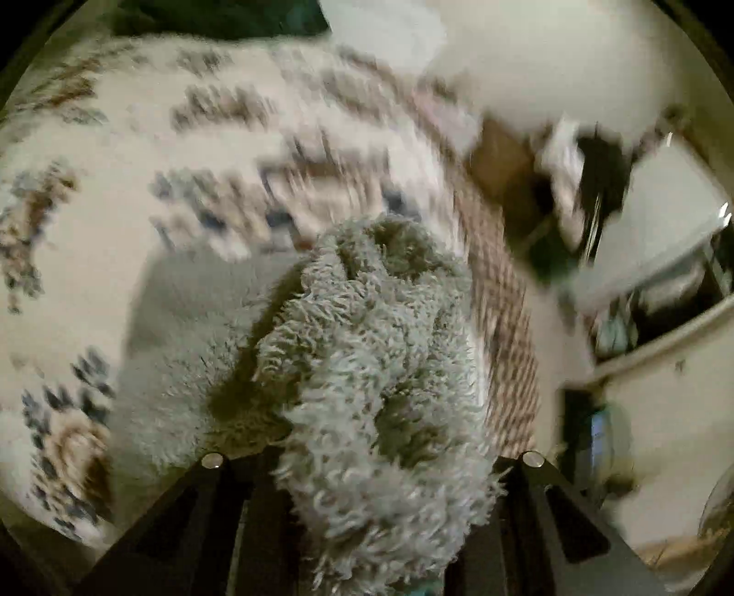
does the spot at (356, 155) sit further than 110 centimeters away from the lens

Nope

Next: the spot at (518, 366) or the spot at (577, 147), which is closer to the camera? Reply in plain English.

The closer one is the spot at (518, 366).

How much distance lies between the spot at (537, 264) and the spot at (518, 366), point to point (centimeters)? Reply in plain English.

It comes to 187.1 centimeters.

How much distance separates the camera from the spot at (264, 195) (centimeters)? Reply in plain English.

Roughly 32.1 centimeters from the viewpoint.

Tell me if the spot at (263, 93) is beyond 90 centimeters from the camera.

Nope

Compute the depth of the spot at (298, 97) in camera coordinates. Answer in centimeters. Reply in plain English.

Its depth is about 48.1 centimeters.

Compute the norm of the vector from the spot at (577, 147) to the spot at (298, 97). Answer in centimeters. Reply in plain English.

It's about 153.9 centimeters.

